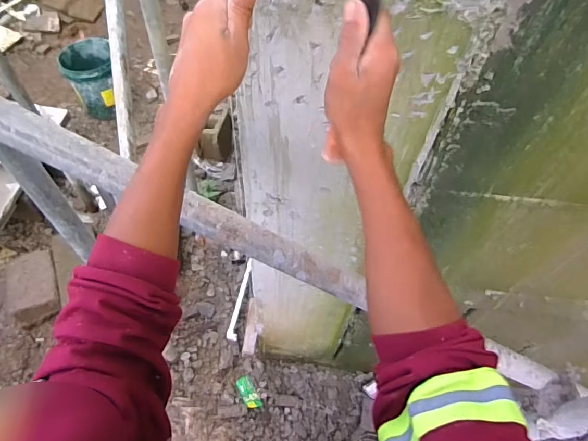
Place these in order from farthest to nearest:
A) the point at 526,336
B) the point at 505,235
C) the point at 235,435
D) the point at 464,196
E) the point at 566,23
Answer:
the point at 235,435, the point at 526,336, the point at 505,235, the point at 464,196, the point at 566,23

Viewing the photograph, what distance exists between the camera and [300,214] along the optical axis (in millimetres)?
859

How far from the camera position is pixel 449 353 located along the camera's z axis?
35.2cm

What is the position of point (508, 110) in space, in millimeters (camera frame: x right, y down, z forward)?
(299, -153, 607)

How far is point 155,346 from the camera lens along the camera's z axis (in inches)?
14.26

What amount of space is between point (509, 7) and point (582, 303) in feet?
2.83

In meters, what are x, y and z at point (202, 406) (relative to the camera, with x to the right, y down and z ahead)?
(-0.364, 0.739, 1.596)

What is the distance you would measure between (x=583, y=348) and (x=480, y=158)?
0.99 m

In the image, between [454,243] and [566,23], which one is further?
[454,243]

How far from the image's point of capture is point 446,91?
1.912 ft

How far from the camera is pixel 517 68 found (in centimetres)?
55.2

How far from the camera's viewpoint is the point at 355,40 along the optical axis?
379 mm

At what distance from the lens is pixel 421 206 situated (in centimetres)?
79.1

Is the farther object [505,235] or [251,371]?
[251,371]

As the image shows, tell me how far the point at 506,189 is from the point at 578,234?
20.5 centimetres

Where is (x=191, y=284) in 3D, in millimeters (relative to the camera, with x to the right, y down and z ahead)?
(-473, 295, 1882)

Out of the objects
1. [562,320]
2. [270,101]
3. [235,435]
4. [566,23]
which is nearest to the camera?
[566,23]

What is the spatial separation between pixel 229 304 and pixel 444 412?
1.57 meters

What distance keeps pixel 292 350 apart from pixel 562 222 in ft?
3.50

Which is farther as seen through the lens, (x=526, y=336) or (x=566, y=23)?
(x=526, y=336)

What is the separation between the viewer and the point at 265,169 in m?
0.75

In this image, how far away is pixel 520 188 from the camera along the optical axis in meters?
0.74

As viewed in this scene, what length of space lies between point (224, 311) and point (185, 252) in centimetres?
34.6
